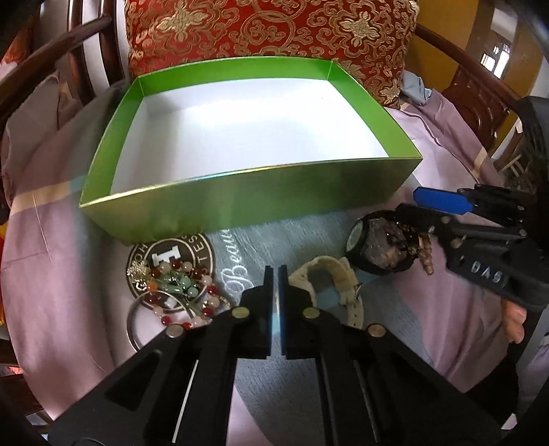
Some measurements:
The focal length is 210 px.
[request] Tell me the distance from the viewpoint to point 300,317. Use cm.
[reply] 8.0 cm
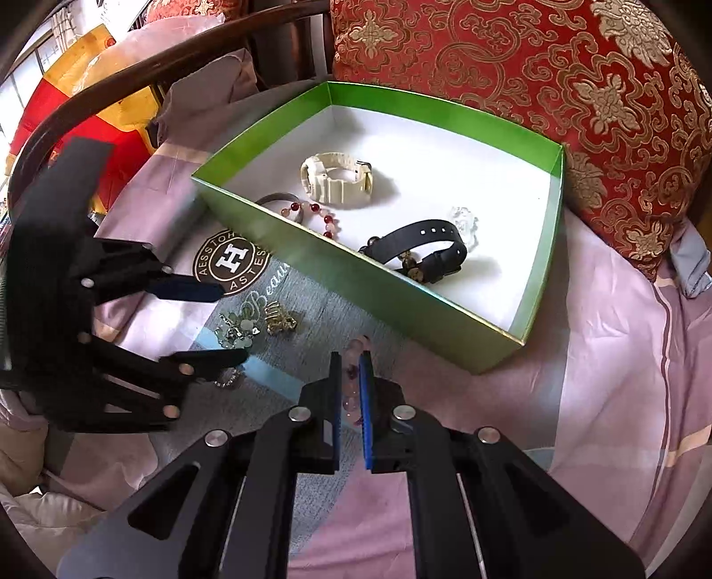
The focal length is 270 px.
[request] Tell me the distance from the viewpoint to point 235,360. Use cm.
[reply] 16.1 cm
